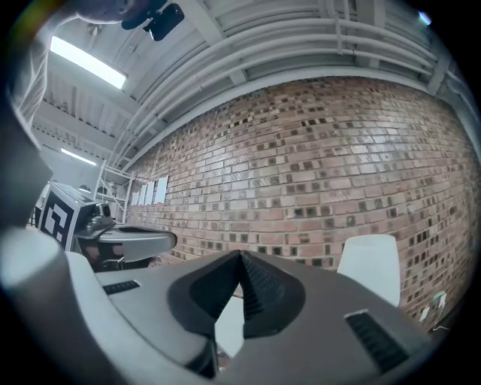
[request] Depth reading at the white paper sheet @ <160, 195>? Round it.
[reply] 102cm
